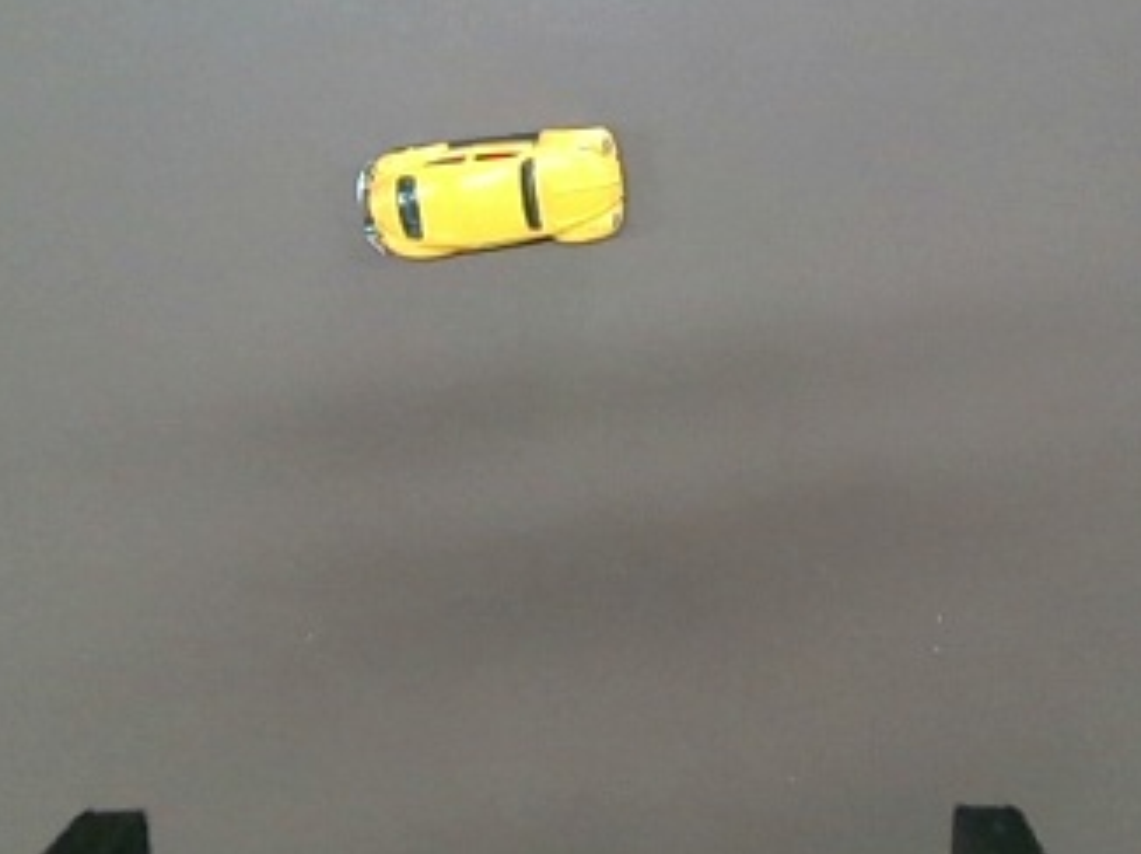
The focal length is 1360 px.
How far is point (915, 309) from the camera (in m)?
0.601
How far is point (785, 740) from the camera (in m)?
0.643
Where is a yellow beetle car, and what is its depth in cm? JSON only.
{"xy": [526, 187], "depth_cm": 55.7}
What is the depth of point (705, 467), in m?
0.613
